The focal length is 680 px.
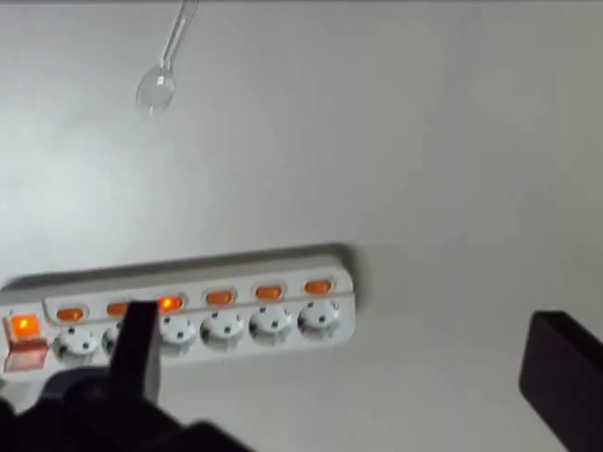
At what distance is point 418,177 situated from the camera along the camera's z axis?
23.75 inches

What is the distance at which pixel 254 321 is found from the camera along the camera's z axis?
1.932 feet

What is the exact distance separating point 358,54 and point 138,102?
17.9 centimetres

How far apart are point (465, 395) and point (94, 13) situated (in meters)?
0.492

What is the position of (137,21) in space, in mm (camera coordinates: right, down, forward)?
(-127, -158, 522)

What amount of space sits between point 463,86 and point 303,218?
169 millimetres

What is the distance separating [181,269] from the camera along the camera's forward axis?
0.592 metres

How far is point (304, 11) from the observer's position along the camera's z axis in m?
0.542

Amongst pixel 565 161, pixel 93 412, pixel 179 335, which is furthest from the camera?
pixel 565 161

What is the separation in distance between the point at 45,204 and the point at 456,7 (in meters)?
0.368

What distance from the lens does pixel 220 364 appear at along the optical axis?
2.078 ft

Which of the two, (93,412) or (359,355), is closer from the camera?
(93,412)

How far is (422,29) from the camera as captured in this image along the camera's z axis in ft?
1.845

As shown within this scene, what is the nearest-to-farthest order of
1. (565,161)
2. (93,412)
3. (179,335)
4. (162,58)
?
(93,412)
(162,58)
(179,335)
(565,161)

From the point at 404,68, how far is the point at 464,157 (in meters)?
0.095

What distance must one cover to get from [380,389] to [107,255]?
0.294 m

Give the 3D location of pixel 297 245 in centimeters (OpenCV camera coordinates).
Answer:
(-0.4, 1.8, 60.6)

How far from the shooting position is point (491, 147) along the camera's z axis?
605 mm

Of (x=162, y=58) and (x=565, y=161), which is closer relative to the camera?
(x=162, y=58)

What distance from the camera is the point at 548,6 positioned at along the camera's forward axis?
574mm

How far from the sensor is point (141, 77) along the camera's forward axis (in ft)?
1.757

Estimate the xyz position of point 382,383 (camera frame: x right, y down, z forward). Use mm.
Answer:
(77, 154, 669)
